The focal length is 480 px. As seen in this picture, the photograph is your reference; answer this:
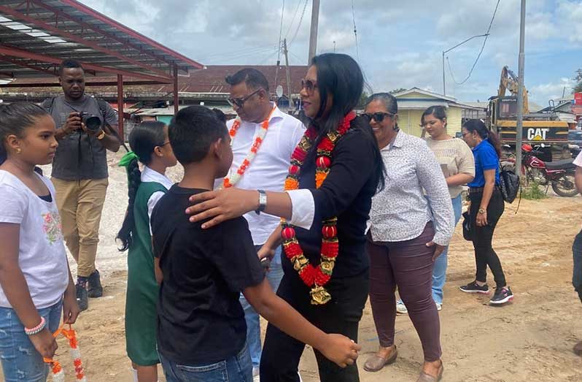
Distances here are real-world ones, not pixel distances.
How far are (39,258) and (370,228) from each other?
6.82 feet

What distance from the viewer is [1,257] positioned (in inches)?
77.7

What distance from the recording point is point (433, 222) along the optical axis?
340 cm

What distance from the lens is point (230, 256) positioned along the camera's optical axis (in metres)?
1.64

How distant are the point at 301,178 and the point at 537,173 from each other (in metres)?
14.4

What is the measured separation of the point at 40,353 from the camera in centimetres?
212

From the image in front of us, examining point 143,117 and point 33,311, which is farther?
point 143,117

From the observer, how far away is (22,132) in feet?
7.19

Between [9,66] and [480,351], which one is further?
[9,66]

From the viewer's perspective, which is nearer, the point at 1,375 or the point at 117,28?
the point at 1,375

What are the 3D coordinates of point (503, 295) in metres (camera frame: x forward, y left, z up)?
(4.93, -2.18, -1.07)

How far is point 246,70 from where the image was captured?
11.0 ft

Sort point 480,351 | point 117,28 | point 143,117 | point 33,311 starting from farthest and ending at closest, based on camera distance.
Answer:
1. point 143,117
2. point 117,28
3. point 480,351
4. point 33,311

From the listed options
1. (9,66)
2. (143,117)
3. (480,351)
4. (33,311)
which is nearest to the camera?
(33,311)

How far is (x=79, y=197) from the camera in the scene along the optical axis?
186 inches

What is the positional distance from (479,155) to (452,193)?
1.72ft

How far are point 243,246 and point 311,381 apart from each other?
214cm

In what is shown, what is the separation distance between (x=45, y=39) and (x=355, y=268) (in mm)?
12116

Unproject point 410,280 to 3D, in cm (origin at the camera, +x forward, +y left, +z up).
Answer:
(327, -81, -61)

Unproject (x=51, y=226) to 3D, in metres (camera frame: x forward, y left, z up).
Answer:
(2.26, 1.13, -0.17)

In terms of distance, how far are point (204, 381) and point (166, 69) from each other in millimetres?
14867

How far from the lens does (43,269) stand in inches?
86.8

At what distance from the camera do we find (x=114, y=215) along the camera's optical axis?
26.7 ft
